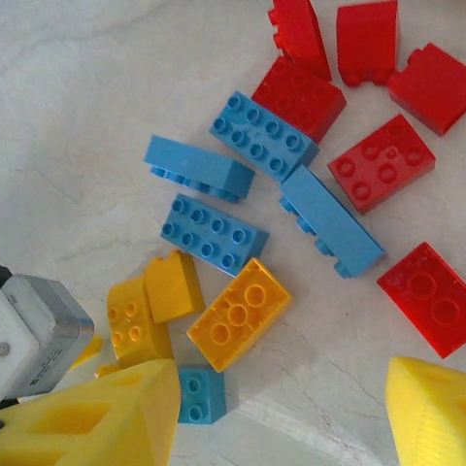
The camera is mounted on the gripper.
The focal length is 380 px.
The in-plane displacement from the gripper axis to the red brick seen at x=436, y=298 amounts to 0.076m to the right and 0.036m down.
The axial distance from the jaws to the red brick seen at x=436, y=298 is 0.084m.
